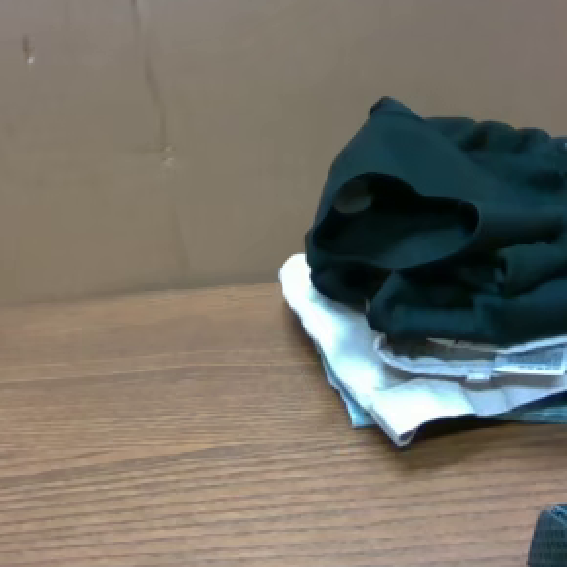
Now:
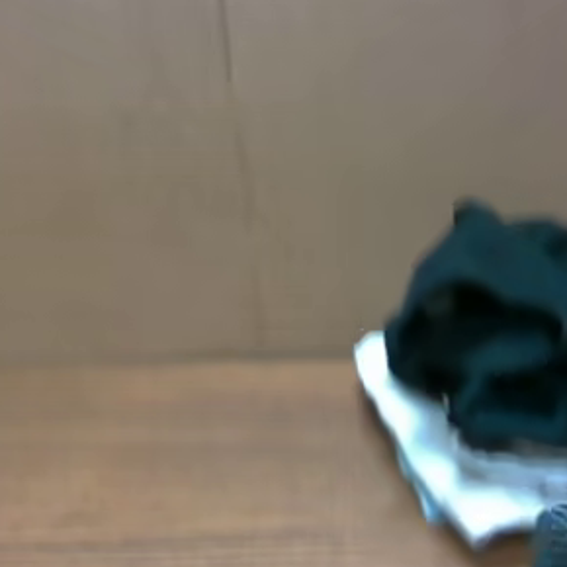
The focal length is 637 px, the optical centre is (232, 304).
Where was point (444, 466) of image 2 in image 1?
[369, 371]
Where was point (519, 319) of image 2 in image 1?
[436, 214]
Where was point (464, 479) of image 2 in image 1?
[388, 383]
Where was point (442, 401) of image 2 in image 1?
[365, 308]
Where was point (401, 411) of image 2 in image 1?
[325, 322]
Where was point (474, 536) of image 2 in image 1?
[399, 433]
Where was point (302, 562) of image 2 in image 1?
[228, 478]
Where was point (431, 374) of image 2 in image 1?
[351, 279]
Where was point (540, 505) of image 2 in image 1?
[462, 400]
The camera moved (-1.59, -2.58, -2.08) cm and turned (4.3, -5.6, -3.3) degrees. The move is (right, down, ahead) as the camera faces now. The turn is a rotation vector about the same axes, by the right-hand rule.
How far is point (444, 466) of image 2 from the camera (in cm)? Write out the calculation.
Same point in image 1: (369, 371)
Lens distortion: small
Without the rotation = (369, 371) rotated by (-4.3, 5.6, 3.3) degrees = (432, 432)
Disparity in y = 432 - 466 = -34 px
Pixels from centre = 432 - 304 = 128 px
Depth = (focal length * move down - pixels from centre * move ahead) / disparity = (637 * (-2.58) - 128 * (-2.08)) / (-34) = (-1643.46 - (-266.24)) / (-34) = -1377.22 / (-34) = 40.5 cm
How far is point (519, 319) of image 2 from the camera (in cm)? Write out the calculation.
Same point in image 1: (436, 214)
Lens distortion: small
Without the rotation = (436, 214) rotated by (-4.3, 5.6, 3.3) degrees = (509, 274)
Disparity in y = 274 - 319 = -45 px
Pixels from centre = 274 - 304 = -30 px
Depth = (focal length * move down - pixels from centre * move ahead) / disparity = (637 * (-2.58) - (-30) * (-2.08)) / (-45) = (-1643.46 - 62.4) / (-45) = -1705.86 / (-45) = 37.9 cm
